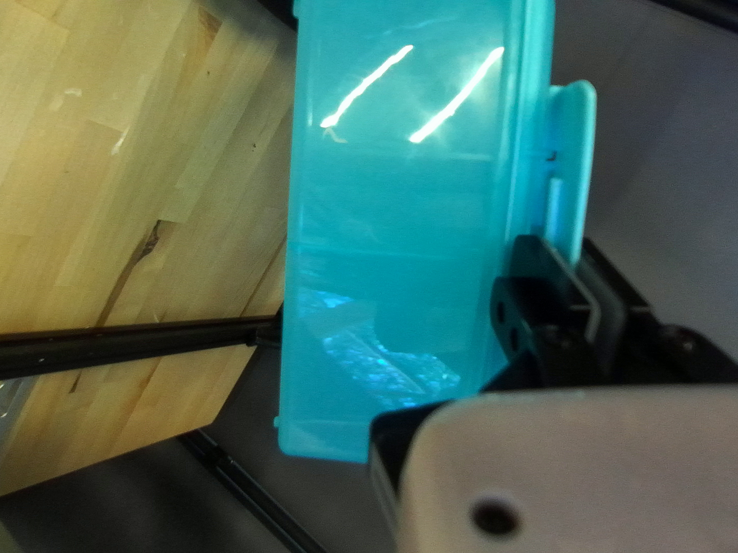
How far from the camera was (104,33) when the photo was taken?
0.264 metres

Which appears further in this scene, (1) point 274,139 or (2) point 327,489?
(2) point 327,489

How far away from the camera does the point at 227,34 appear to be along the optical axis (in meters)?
0.327

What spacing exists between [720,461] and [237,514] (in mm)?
778

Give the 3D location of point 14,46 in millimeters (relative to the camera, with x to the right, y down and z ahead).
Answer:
(-160, -104, 233)

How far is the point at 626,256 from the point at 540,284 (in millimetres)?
562

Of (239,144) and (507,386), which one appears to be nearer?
(507,386)

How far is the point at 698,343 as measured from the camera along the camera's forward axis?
0.120m

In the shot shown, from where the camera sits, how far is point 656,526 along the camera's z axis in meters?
0.067

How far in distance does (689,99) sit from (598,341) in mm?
627

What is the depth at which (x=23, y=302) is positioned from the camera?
0.315 m

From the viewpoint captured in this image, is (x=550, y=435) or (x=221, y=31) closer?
(x=550, y=435)

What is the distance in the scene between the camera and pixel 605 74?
657 millimetres

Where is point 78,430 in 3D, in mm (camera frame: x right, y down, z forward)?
(-238, 126, 430)

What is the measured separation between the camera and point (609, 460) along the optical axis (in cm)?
7.8

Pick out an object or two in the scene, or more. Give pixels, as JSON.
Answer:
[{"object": "teal lunch box", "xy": [401, 226]}]

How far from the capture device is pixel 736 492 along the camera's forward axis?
7.1 cm

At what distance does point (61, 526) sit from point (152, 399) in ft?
0.919
